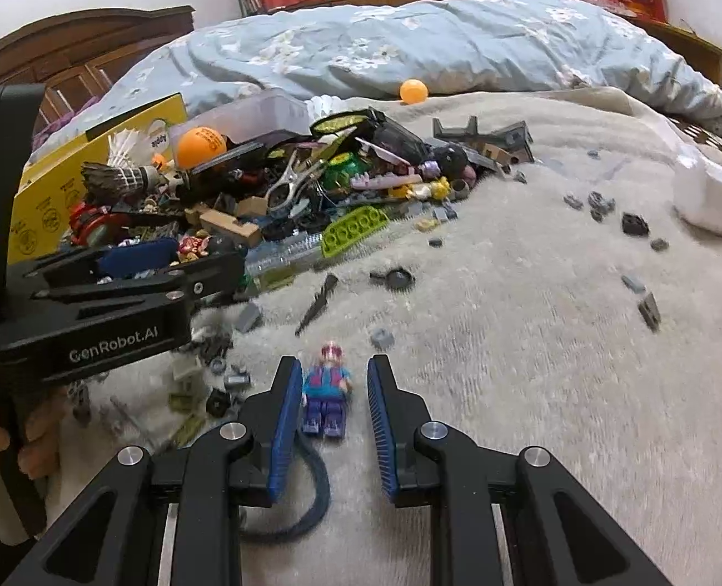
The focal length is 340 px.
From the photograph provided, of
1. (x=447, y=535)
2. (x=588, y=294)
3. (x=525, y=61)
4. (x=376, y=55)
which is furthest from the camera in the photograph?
(x=376, y=55)

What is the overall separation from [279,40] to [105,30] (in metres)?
1.269

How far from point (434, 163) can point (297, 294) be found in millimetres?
136

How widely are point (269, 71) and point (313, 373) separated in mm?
577

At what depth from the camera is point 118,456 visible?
0.197ft

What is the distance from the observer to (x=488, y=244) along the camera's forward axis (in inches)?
7.40

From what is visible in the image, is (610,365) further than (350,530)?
Yes

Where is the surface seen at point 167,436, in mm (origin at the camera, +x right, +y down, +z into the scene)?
(-84, 65, 125)

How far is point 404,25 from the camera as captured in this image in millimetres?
487

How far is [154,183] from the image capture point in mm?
274

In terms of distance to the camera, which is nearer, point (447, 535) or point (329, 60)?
point (447, 535)

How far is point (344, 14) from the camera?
547 mm

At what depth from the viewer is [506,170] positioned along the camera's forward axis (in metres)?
0.257

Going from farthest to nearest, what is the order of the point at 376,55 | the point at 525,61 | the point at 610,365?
1. the point at 376,55
2. the point at 525,61
3. the point at 610,365

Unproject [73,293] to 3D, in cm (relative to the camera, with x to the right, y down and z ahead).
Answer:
(-11.2, 0.2, 9.9)

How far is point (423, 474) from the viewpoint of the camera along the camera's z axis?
2.77 inches

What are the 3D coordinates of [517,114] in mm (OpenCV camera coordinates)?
(205, -225, 361)

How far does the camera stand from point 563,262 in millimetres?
167

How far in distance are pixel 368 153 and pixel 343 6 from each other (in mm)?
840

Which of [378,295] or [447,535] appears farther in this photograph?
[378,295]

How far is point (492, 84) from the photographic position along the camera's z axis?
0.433m

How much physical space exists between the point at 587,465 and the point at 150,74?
1158 mm

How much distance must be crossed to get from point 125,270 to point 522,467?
8.45 inches
